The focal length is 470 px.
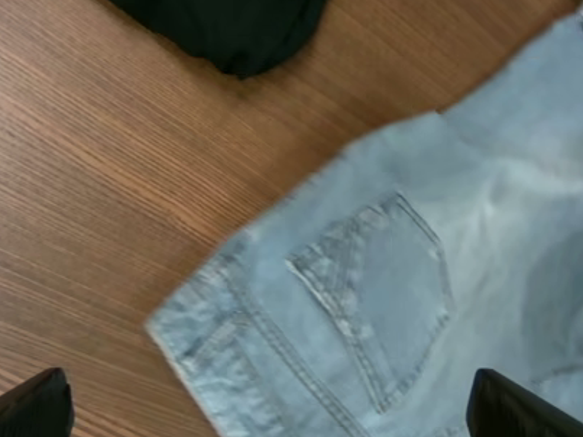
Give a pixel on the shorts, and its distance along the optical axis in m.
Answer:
(447,282), 0.387 m

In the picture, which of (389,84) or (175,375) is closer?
(175,375)

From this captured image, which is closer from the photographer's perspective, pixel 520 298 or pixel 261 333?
pixel 261 333

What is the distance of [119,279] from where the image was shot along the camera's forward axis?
283mm

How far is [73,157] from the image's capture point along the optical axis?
27.6 cm

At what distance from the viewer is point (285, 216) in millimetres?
331

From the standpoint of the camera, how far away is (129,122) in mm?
290

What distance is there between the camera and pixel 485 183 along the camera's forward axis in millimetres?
408

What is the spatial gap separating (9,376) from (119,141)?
150 mm

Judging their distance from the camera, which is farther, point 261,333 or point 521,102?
point 521,102

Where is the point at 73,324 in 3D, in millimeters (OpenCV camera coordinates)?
(-129, 63, 272)

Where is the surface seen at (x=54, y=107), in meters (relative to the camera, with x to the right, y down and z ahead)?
(-0.140, -0.065, 0.272)

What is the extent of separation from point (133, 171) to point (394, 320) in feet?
0.724

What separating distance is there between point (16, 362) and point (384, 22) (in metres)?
0.347

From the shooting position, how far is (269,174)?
327 mm

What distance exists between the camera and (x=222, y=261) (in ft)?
1.018

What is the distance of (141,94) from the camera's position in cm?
29.3

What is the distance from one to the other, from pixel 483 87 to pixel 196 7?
264mm
